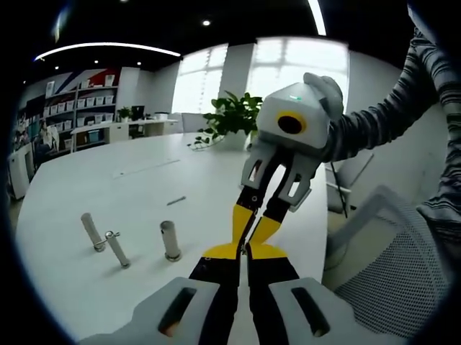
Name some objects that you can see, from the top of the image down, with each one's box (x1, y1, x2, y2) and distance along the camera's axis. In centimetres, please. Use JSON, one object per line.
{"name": "green potted plant", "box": [193, 91, 262, 150], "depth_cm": 83.0}
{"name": "green potted plant", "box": [117, 107, 133, 122], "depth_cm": 218.8}
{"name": "metal cylinder", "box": [160, 221, 182, 262], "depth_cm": 18.3}

